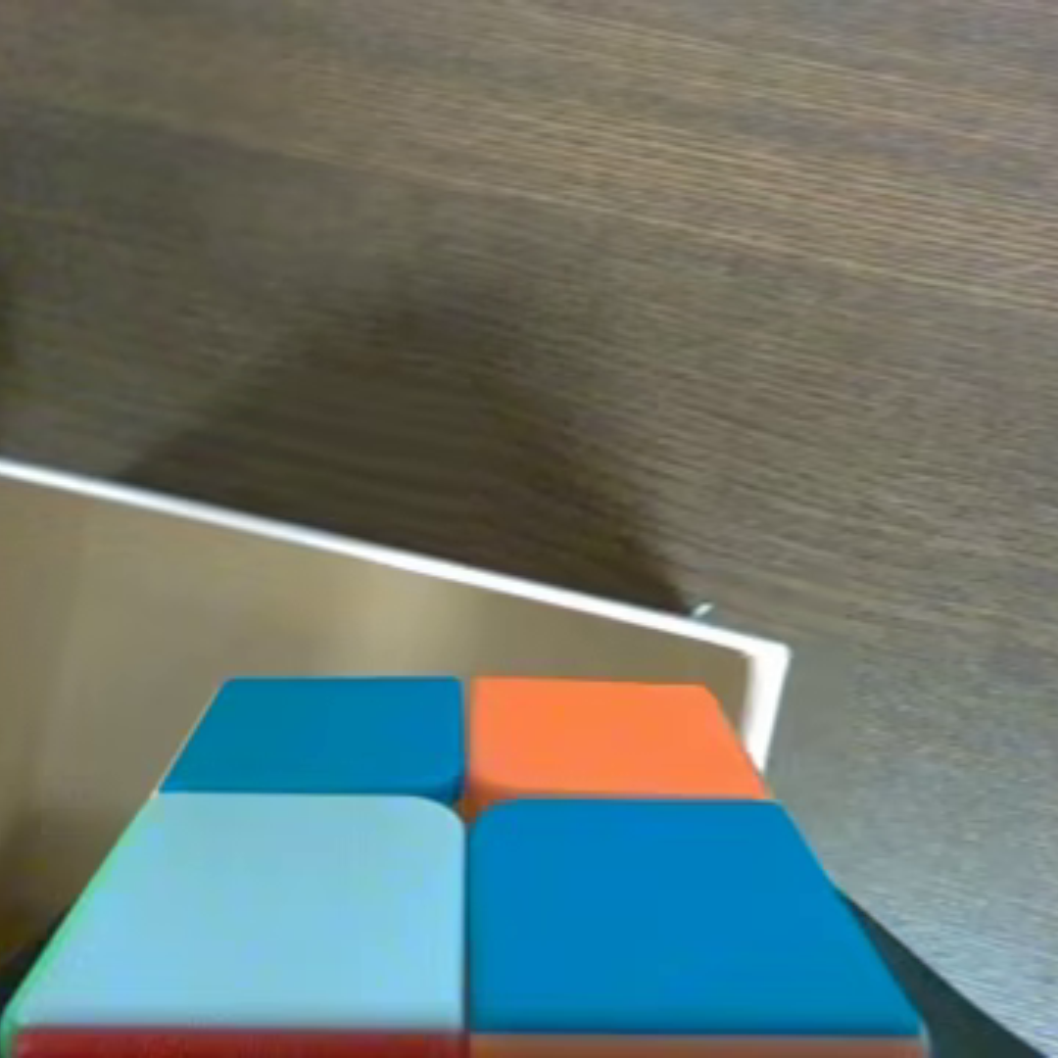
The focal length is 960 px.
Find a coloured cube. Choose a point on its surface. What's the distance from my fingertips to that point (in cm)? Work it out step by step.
Where the fingertips would meet: pixel (459, 875), depth: about 9.5 cm
Coloured cube: pixel (668, 941), depth: about 6.3 cm
Forward = object depth - fingertip depth = 6.3 - 9.5 = -3.2 cm
Right of the fingertips: about 1.4 cm
Down from the fingertips: about -0.7 cm
Distance = sqrt(forward^2 + right^2 + down^2) = sqrt((-3.2)^2 + 1.4^2 + (-0.7)^2) = 3.6 cm
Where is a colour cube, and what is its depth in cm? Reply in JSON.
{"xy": [310, 921], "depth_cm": 6.5}
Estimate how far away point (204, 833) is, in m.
0.07
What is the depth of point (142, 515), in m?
0.29
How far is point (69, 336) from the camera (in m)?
0.30
